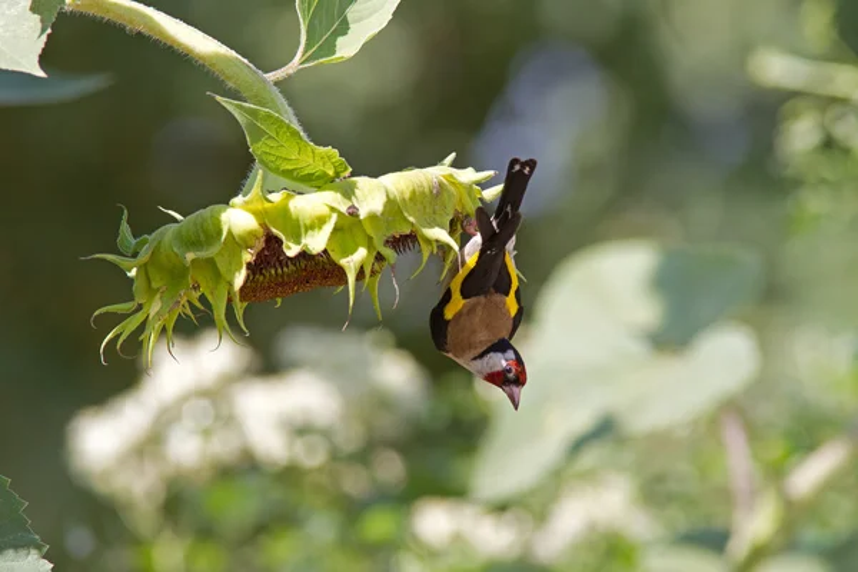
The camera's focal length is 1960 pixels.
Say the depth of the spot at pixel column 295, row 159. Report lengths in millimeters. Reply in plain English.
The camera sees the spot at pixel column 295, row 159 at a depth of 763 mm.
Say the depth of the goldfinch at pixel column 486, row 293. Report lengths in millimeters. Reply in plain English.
The camera sees the goldfinch at pixel column 486, row 293 at a depth of 832 mm.
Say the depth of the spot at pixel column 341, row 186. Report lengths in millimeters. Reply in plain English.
The camera sees the spot at pixel column 341, row 186 at a depth of 780 mm.
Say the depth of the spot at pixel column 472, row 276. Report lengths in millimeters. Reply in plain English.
The camera sees the spot at pixel column 472, row 276 at a depth of 819 mm.
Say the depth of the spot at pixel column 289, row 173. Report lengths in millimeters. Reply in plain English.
The camera sees the spot at pixel column 289, row 173 at a depth of 771 mm.
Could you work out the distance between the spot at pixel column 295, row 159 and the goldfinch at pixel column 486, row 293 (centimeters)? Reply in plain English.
The distance of the spot at pixel column 295, row 159 from the goldfinch at pixel column 486, row 293 is about 11.6 cm.
